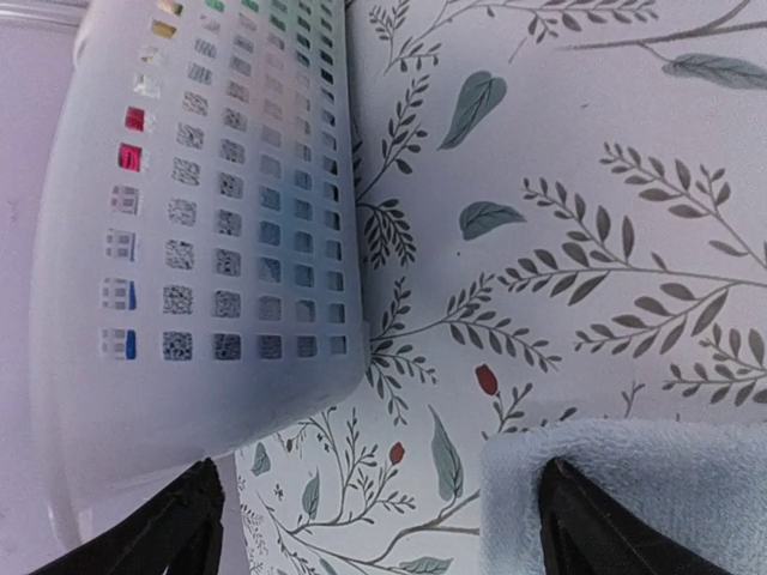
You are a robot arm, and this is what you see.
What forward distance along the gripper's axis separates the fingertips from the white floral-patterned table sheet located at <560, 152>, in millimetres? Approx. 44 mm.
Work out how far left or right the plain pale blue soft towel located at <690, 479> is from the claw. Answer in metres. 0.072 m to the right, more or less.
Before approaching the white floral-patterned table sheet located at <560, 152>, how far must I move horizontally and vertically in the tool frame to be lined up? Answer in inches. It's 1.9 in to the right and 3.0 in up.
